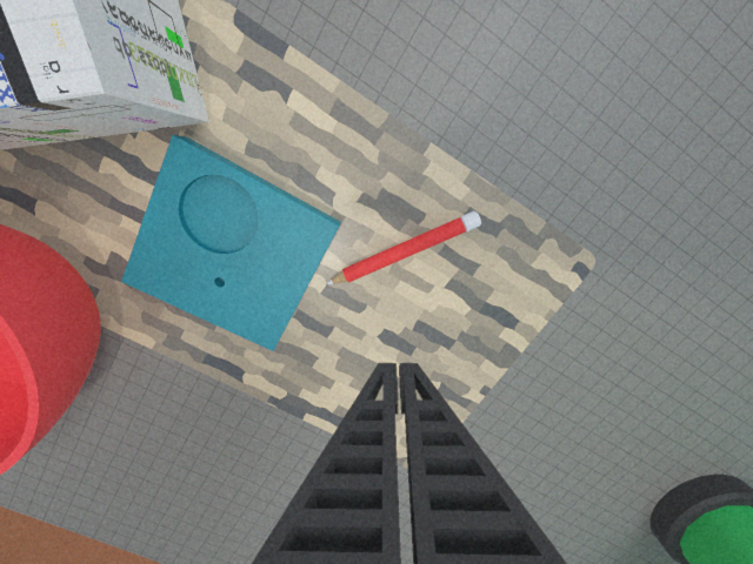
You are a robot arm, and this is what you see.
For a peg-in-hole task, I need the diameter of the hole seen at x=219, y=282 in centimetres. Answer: 0.6 centimetres
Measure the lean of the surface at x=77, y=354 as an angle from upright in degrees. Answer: 13 deg
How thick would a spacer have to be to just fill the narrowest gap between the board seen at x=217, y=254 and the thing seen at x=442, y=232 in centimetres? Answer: 1.0 centimetres
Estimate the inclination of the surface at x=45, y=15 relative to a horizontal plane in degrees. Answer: 0 deg
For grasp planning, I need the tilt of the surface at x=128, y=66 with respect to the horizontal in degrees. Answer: 90 deg
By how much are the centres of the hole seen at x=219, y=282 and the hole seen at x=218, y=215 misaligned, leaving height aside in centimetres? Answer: 4.1 centimetres
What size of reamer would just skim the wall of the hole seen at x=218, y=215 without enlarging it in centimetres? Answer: 4.6 centimetres
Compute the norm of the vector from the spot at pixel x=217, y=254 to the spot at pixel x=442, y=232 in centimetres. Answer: 13.7 centimetres
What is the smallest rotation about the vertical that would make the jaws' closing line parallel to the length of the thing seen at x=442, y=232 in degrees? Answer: 24 deg
